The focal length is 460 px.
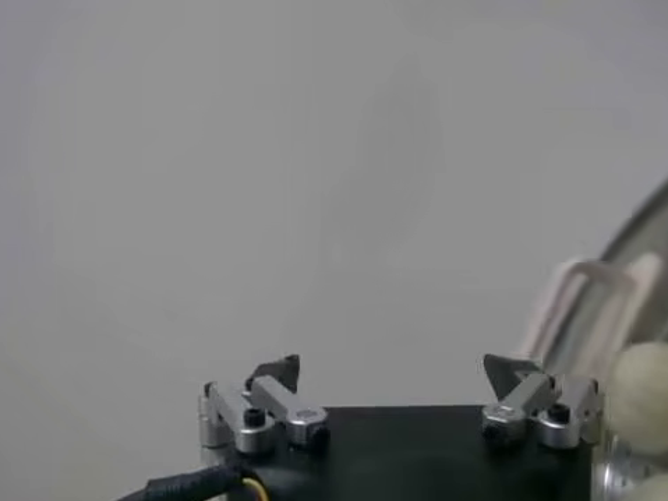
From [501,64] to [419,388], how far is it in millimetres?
425

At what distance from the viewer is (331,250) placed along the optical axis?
594mm

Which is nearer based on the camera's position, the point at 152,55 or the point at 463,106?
the point at 463,106

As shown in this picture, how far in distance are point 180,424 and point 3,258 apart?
13.35 inches

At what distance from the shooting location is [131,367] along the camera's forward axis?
2.072ft

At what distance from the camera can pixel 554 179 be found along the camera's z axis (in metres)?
0.557

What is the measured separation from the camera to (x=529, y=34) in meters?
0.573

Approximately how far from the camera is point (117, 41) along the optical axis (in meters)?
0.648

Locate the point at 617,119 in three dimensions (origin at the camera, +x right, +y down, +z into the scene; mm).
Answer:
(358, -166, 552)

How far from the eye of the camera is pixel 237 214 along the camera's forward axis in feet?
2.026

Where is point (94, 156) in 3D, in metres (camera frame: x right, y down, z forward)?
(-0.327, -0.128, 0.651)

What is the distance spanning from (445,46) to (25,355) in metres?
0.703

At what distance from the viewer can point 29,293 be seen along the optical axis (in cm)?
65.8

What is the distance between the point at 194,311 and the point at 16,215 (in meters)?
0.288

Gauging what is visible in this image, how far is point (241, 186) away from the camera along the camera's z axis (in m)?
0.619

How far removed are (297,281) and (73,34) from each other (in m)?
0.462

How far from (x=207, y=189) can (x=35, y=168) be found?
0.246 meters

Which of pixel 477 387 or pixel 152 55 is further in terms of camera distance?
pixel 152 55

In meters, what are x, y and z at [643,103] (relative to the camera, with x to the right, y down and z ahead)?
(0.392, -0.185, 0.549)

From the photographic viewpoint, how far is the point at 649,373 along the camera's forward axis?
28.7 centimetres

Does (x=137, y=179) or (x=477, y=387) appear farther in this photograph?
(x=137, y=179)
